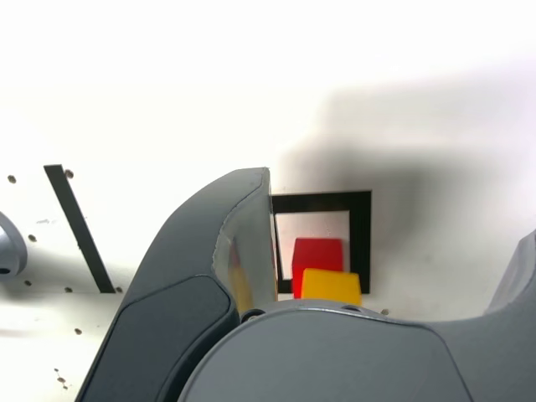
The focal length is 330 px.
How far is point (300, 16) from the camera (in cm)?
21.4
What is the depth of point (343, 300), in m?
0.228
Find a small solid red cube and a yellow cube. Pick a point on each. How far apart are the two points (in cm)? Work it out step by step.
Small solid red cube: at (313, 253), depth ≈ 26.7 cm
Yellow cube: at (328, 285), depth ≈ 24.0 cm
Gap across the image ≈ 2.1 cm
Depth gap = 26.7 - 24.0 = 2.7 cm
Straight-line distance = √(gap across the image² + depth gap²) = √(2.1² + 2.7²) = 3.4 cm
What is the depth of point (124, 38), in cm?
23.7
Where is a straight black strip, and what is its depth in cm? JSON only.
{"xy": [54, 171], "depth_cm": 29.8}
